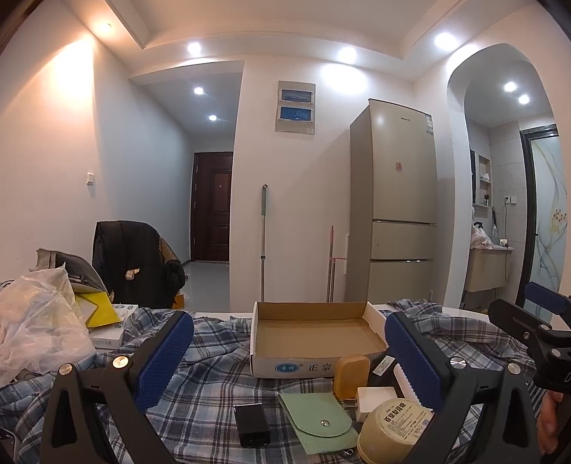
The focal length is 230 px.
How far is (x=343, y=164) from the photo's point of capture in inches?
71.07

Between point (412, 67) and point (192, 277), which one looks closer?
point (412, 67)

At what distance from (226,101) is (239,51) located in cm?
110.2

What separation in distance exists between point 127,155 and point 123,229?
131.0cm

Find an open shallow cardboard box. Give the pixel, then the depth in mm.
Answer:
(316, 338), 384 mm

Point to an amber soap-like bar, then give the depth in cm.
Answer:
(352, 374), 23.0 cm

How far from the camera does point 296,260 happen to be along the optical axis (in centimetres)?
181.3

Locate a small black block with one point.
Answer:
(252, 424)

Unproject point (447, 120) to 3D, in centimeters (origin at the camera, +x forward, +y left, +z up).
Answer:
(142.5, -134.7, 96.3)

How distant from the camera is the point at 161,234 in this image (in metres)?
3.026

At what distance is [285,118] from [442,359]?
77.08 inches

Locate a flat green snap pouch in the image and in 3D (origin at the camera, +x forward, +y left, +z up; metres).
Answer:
[320,421], at (0.179, -0.035, -0.195)

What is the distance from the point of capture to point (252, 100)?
1726 mm

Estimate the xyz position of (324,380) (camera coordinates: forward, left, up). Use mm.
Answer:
(252, -51, -191)

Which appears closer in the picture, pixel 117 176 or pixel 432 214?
pixel 432 214

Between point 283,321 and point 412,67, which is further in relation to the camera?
point 412,67

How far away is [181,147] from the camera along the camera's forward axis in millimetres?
3569

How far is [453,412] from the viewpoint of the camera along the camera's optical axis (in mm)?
35

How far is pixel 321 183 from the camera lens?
5.914 ft

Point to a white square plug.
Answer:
[374, 400]

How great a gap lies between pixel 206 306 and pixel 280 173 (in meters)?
1.522

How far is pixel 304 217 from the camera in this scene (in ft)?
5.924
